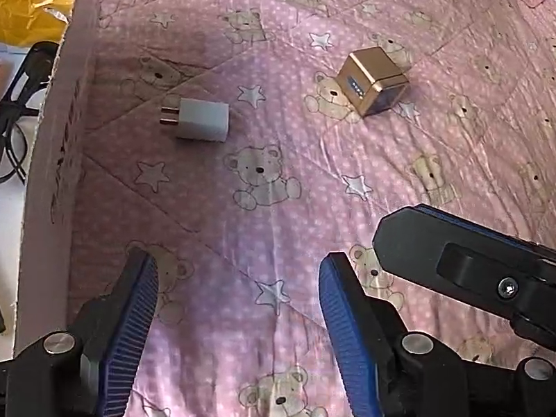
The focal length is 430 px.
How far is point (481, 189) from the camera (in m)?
0.401
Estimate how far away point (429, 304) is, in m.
0.316
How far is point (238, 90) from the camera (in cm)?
40.1
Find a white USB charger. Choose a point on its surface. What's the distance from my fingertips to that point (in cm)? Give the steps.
Where the fingertips would meet: pixel (236, 262), depth ≈ 13.1 cm
White USB charger: pixel (200, 121), depth ≈ 35.0 cm
Forward = object depth − fingertip depth = 35.0 − 13.1 = 21.9 cm
Right of the fingertips ≈ -3.0 cm
Down from the fingertips ≈ -6.0 cm
Straight-line distance = √(forward² + right² + down²) = √(21.9² + (-3.0)² + (-6.0)²) = 22.9 cm
